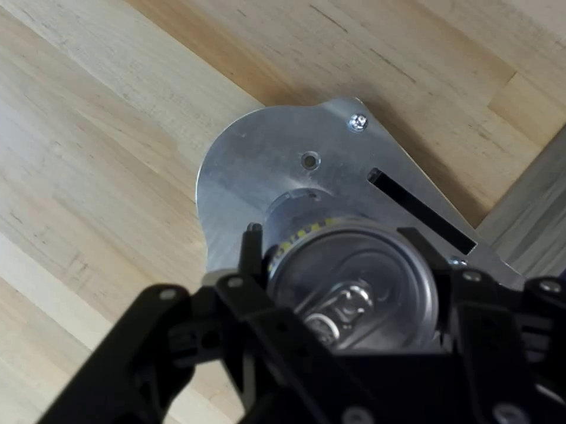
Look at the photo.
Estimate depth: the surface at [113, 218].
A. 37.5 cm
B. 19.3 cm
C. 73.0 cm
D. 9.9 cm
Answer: A.
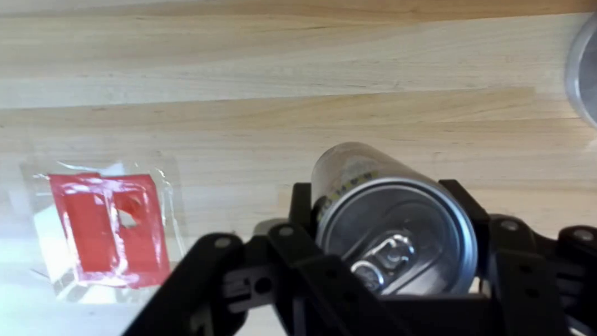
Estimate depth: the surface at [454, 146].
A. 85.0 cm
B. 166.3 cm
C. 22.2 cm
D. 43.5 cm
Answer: D.
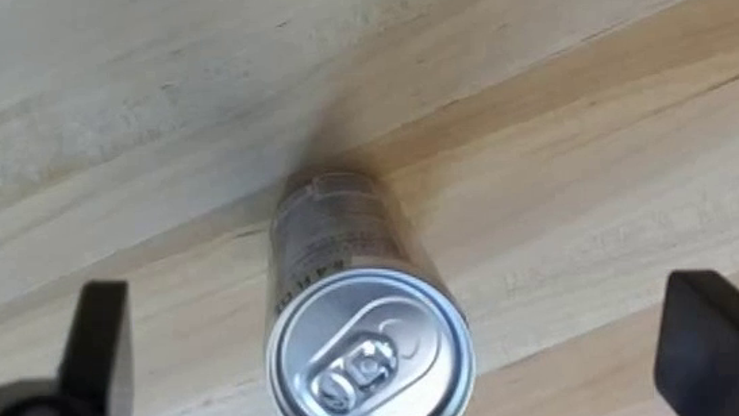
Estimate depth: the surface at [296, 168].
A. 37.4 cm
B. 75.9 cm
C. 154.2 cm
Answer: A.
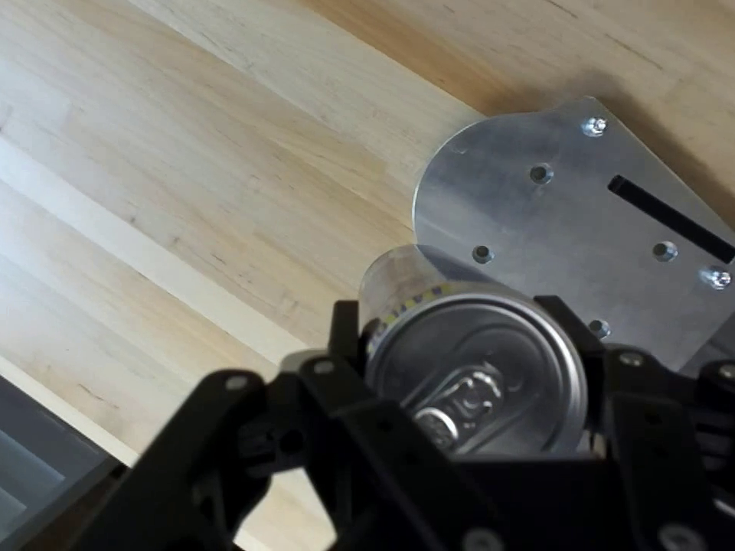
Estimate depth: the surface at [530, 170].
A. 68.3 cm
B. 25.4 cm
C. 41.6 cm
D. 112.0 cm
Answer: C.
